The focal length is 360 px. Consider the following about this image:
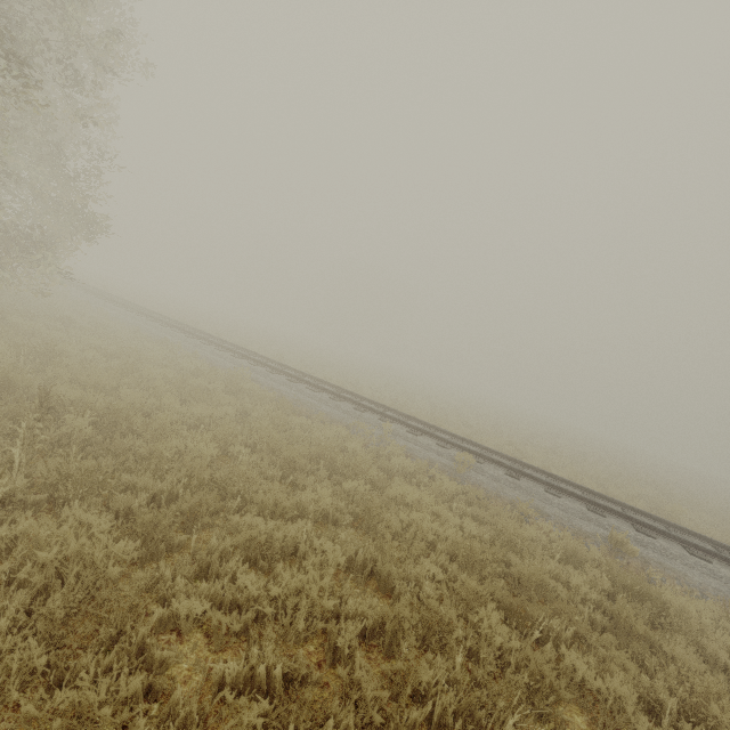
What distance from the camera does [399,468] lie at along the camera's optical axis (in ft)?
29.6

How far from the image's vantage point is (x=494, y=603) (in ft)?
15.0

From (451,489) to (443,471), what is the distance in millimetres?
1435

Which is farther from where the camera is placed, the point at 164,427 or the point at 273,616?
the point at 164,427

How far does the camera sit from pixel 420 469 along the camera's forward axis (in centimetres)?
945

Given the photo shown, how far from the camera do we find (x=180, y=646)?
3.32 meters

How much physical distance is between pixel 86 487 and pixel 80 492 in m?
0.40

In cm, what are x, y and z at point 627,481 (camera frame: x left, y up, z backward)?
(-1307, -581, -1814)

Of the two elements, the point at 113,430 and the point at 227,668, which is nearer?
the point at 227,668

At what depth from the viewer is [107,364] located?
10.1 m

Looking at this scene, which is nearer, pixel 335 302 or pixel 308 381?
pixel 308 381

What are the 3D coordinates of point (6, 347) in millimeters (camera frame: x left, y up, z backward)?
(7778, 383, -7914)

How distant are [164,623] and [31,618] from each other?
1.02 meters

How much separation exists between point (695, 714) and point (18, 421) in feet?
29.6

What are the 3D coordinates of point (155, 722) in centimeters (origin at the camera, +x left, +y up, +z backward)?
(140, -239, -244)

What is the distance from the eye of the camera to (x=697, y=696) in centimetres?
411

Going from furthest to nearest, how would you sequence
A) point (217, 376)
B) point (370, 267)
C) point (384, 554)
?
point (370, 267) > point (217, 376) > point (384, 554)

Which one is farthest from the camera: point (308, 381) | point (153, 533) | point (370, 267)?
point (370, 267)

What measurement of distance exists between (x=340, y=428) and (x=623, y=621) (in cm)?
700

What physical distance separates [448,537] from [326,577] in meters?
2.95

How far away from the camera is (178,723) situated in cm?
255
